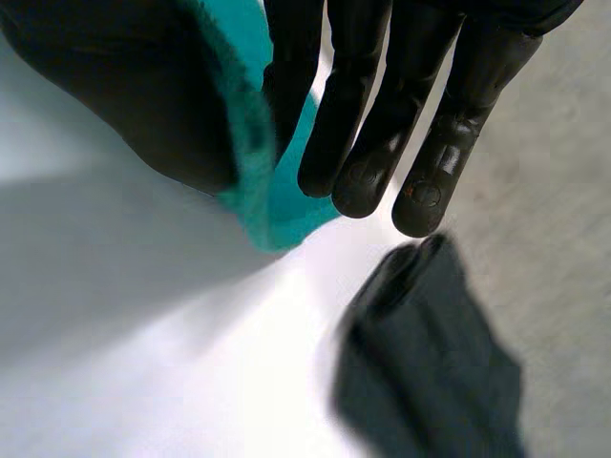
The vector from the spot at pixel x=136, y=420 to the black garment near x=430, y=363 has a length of 19.3 cm.
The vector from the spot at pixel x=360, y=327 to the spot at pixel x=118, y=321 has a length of 16.2 cm.
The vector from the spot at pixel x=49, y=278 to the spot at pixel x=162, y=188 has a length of 8.2 cm.
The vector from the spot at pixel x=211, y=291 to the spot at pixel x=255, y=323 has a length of 3.5 cm.
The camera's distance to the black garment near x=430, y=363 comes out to 26.2 cm.
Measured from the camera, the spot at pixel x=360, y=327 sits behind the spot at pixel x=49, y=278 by 11.8 cm.
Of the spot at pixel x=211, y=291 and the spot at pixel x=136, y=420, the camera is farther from the spot at pixel x=211, y=291.
